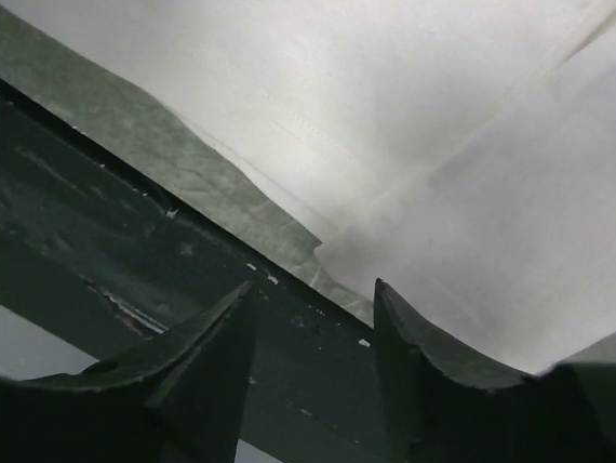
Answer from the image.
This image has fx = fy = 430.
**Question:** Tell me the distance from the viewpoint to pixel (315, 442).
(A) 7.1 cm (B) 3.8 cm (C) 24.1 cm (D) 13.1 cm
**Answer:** (C) 24.1 cm

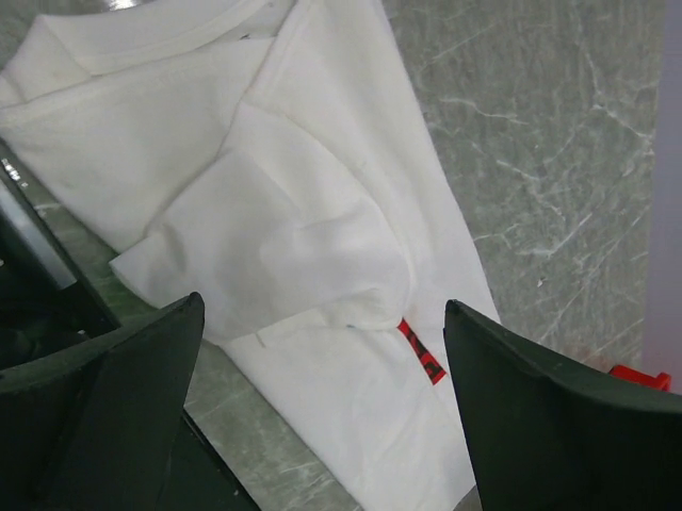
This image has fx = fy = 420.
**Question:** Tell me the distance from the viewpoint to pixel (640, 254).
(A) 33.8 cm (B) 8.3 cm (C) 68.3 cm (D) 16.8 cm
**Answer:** (C) 68.3 cm

